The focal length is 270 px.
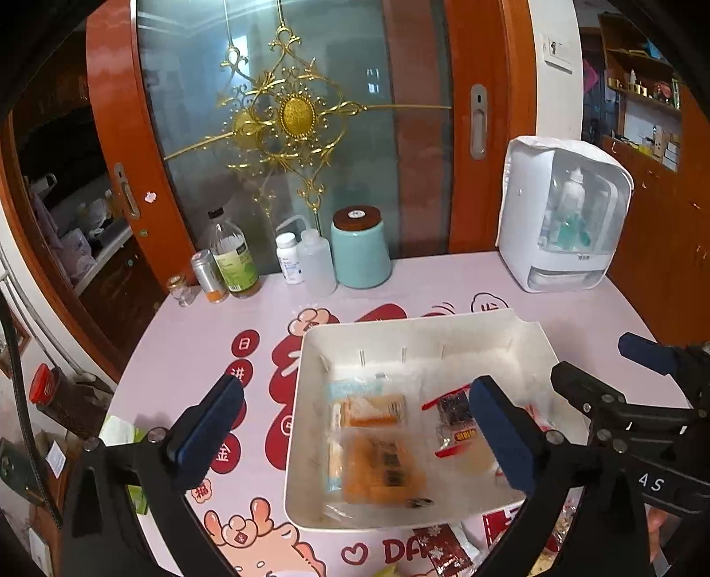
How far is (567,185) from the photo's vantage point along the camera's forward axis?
34.0cm

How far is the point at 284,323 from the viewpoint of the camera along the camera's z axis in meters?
0.482

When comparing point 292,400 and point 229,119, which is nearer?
point 292,400

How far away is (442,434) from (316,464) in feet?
0.497

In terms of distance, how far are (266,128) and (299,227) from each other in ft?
0.744

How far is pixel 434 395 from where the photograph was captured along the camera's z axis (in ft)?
1.128

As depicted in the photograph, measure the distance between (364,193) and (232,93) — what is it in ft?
1.130

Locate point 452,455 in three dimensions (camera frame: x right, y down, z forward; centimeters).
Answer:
(11.5, 17.9, 26.5)

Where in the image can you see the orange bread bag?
(377,466)

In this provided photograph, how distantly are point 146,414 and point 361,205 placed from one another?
0.556 metres

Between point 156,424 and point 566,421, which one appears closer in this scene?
point 566,421

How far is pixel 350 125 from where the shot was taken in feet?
1.421

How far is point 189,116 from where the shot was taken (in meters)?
0.375

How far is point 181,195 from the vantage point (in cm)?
48.2

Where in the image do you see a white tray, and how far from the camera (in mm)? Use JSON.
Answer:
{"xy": [422, 320], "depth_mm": 335}

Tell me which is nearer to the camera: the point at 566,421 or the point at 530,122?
the point at 566,421

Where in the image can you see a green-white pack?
[118, 437]

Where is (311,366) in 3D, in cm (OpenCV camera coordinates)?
(-5.2, 8.3, 33.4)

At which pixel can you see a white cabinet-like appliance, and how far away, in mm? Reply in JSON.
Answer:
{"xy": [564, 213], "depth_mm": 363}

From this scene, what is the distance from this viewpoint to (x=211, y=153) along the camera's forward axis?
0.440 m

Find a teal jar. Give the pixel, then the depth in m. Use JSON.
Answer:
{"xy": [360, 249], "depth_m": 0.468}

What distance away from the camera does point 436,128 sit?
1.439 ft
